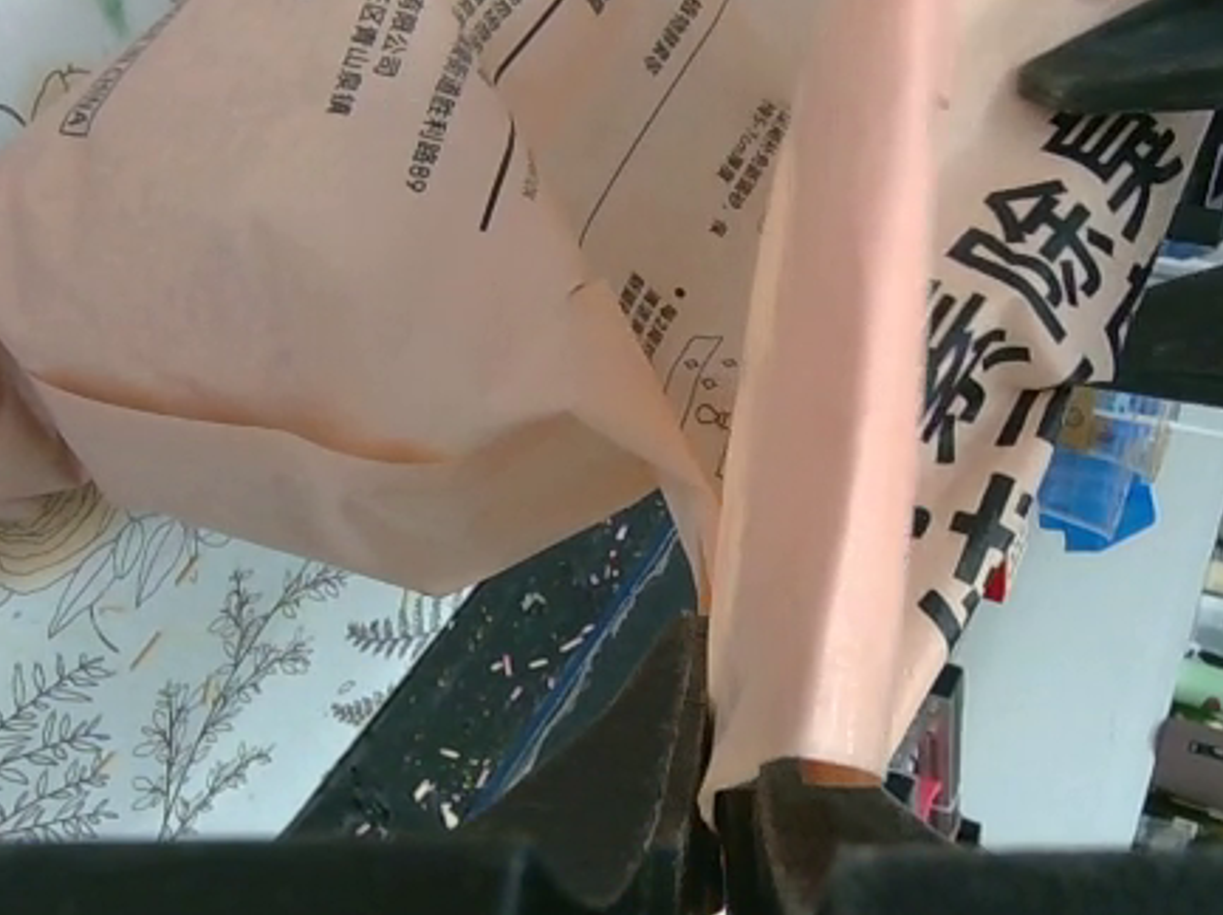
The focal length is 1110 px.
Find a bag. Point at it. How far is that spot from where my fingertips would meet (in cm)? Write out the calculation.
Where the fingertips would meet: at (713, 650), depth ≈ 14.9 cm
Bag: at (371, 278), depth ≈ 13.6 cm
Forward = object depth − fingertip depth = 13.6 − 14.9 = -1.3 cm
Right of the fingertips ≈ -4.2 cm
Down from the fingertips ≈ -4.7 cm
Straight-line distance = √(forward² + right² + down²) = √((-1.3)² + (-4.2)² + (-4.7)²) = 6.4 cm
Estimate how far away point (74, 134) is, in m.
0.146
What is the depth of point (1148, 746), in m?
2.538
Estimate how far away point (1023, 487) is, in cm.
16.5
